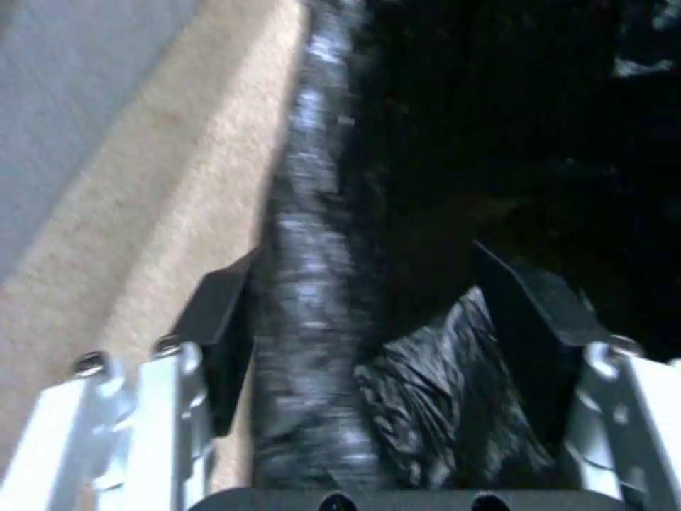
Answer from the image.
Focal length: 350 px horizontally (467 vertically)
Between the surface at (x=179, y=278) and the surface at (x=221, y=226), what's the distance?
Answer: about 56 millimetres
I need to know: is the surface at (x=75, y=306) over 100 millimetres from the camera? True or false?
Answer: true
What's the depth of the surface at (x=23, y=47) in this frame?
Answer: about 259 millimetres
